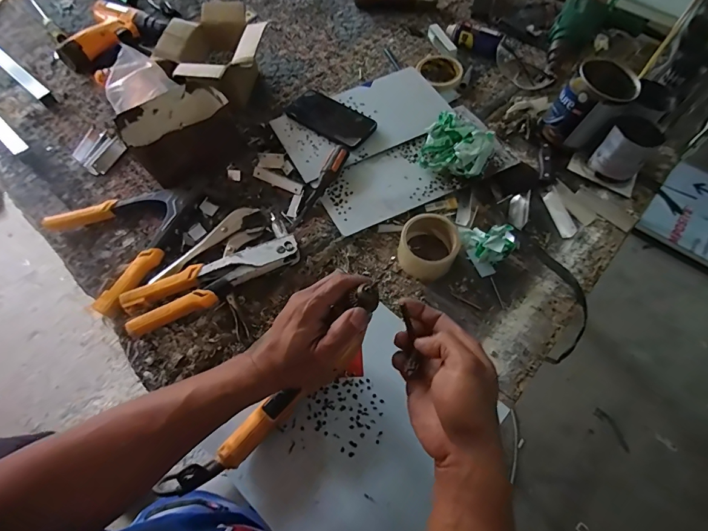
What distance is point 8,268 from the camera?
1.667m

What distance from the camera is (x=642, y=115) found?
620mm

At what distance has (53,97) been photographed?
767 millimetres

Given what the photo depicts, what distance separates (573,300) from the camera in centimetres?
55.8

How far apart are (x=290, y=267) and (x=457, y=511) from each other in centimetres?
37.2

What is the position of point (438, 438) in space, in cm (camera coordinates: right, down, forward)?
(6.8, 13.9, 30.3)

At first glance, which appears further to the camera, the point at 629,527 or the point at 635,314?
the point at 635,314

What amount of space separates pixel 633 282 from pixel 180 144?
1843 millimetres

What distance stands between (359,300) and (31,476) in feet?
0.896

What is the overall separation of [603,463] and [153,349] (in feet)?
4.814

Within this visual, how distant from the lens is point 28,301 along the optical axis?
5.352 feet

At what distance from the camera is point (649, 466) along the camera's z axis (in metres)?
1.260

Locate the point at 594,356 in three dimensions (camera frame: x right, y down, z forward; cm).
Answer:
(95.5, 36.2, 150.1)

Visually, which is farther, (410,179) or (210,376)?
(410,179)

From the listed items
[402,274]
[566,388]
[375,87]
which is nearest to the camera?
[402,274]

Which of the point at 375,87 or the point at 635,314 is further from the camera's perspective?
the point at 635,314

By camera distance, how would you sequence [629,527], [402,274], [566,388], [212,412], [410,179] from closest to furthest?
[212,412] → [402,274] → [410,179] → [629,527] → [566,388]

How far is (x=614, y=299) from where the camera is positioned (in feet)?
5.342

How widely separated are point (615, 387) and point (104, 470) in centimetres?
163.5

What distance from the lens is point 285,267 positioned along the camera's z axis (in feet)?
1.821

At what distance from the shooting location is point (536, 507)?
1244 mm

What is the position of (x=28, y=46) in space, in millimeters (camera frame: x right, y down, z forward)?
(-746, -503, 867)

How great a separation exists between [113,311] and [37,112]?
0.531 m
